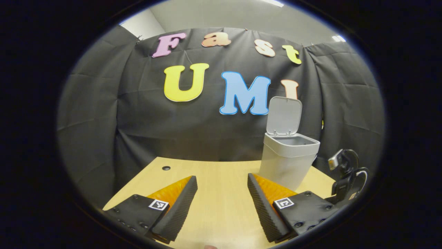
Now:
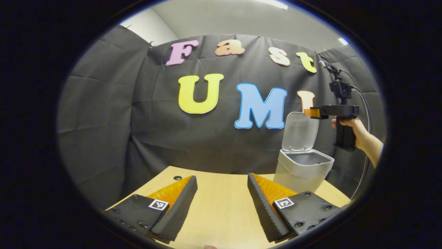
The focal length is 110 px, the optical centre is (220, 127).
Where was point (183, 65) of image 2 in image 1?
[170, 56]
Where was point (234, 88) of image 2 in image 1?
[219, 76]
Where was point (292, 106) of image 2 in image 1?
[276, 93]
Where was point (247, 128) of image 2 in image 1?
[232, 114]
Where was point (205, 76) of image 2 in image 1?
[191, 66]
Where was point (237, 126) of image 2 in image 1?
[222, 112]
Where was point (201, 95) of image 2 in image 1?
[187, 84]
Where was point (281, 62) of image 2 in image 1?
[266, 53]
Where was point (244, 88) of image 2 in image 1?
[228, 76]
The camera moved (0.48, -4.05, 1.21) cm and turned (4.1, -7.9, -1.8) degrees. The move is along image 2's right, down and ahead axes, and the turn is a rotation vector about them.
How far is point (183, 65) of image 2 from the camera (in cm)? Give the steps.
In image 1: (170, 56)
Lens distortion: too large to triangulate
Estimated depth ≈ 59.9 cm
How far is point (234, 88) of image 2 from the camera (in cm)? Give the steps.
In image 1: (219, 76)
Lens distortion: too large to triangulate
Estimated depth ≈ 57.9 cm
